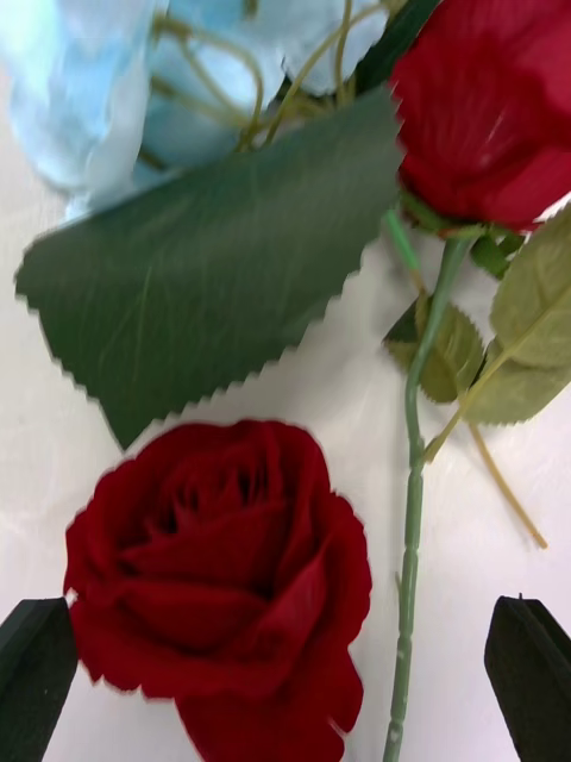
The camera sees the big veined green leaf at (199, 283) at a depth of 9.8 cm.
The stem at (452, 257) has a depth from the camera of 16.4 cm.
At full length, the big veined green leaf at (199, 283) measures close to 8.5 cm.
